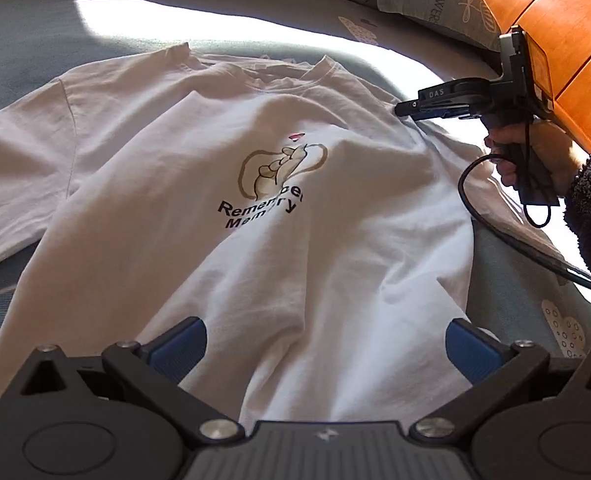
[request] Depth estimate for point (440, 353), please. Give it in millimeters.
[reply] It's roughly 192 millimeters from the lens.
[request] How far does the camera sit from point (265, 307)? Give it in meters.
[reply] I'd say 0.196 meters.
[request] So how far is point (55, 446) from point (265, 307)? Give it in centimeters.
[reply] I get 14.9 centimeters.
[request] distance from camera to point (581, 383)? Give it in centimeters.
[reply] I'd say 6.2 centimeters.
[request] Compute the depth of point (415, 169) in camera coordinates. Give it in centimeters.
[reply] Estimated at 37.0 centimeters.
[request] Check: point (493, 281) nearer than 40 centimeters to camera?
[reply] Yes.
